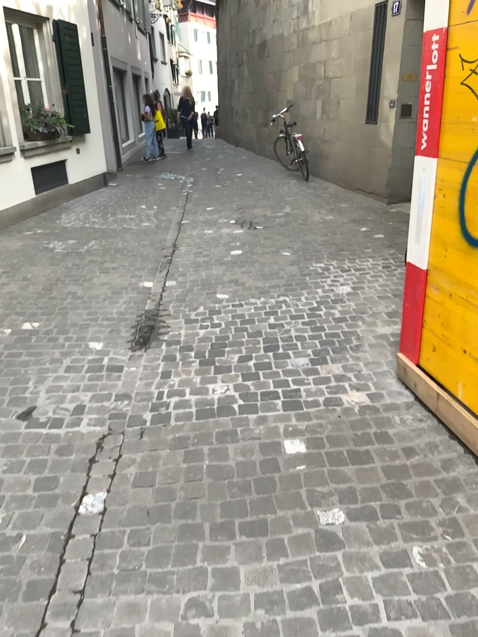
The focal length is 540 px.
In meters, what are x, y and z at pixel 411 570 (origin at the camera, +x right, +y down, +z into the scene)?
(0.56, 0.84, 1.73)

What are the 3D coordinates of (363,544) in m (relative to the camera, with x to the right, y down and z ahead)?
(0.43, 0.80, 1.83)

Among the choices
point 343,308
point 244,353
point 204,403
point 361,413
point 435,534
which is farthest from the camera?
point 343,308

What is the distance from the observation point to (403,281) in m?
2.56

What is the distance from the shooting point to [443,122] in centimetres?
218

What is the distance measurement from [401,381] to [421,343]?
0.24 meters

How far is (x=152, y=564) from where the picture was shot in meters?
1.83

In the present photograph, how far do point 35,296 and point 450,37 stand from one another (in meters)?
3.34

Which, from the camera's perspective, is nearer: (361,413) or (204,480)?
(204,480)

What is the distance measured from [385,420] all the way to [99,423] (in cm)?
137

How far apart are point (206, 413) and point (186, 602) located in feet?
3.45

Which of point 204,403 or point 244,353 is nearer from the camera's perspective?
point 204,403

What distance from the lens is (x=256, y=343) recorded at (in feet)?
10.8

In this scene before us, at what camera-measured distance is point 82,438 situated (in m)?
2.51

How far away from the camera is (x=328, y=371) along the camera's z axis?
9.63 ft

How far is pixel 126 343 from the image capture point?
3.41 metres

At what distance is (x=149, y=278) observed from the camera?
4520 mm

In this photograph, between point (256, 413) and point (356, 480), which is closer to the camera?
point (356, 480)

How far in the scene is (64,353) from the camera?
3.30 meters

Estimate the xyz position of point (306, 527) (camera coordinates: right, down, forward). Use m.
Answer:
(0.25, 0.78, 1.93)

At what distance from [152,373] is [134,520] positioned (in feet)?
3.69

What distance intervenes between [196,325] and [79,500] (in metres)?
1.65

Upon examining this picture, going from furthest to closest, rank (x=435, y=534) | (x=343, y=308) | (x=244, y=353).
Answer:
1. (x=343, y=308)
2. (x=244, y=353)
3. (x=435, y=534)
